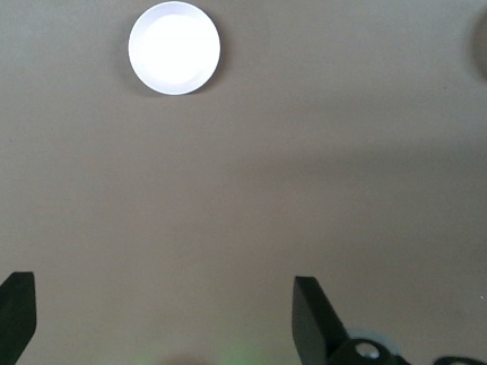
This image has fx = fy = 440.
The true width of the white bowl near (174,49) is 5 inches.
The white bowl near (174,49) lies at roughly 24 inches from the camera.
